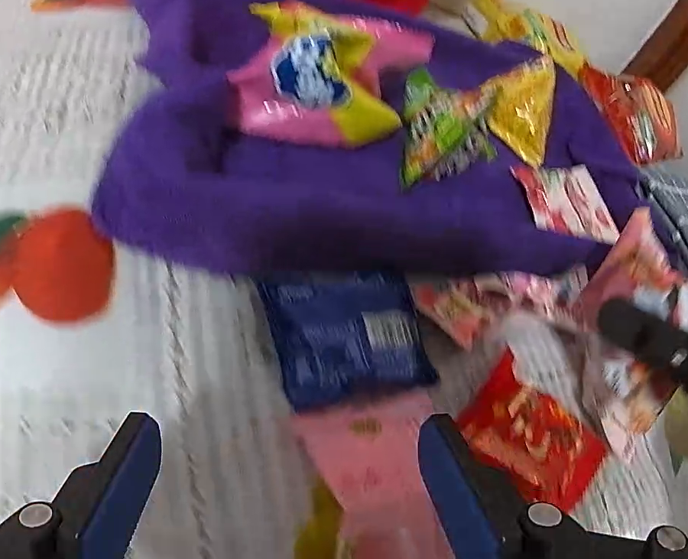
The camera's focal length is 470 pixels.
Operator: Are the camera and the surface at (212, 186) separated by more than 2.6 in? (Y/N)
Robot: Y.
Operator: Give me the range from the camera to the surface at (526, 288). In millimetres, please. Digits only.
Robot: 216
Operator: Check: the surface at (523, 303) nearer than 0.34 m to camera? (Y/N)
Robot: Y.
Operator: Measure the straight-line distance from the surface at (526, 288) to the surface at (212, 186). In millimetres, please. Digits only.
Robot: 151
